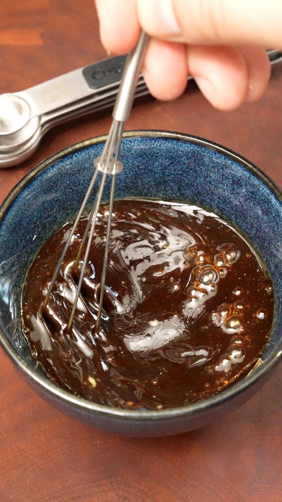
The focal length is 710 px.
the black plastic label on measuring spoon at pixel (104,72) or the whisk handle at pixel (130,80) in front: The whisk handle.
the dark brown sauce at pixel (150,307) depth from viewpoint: 30.3 centimetres.
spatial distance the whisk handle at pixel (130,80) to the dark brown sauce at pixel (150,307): 10.3 centimetres.
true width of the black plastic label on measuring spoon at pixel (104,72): 1.3 centimetres.
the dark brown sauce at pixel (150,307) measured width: 10.5 centimetres.
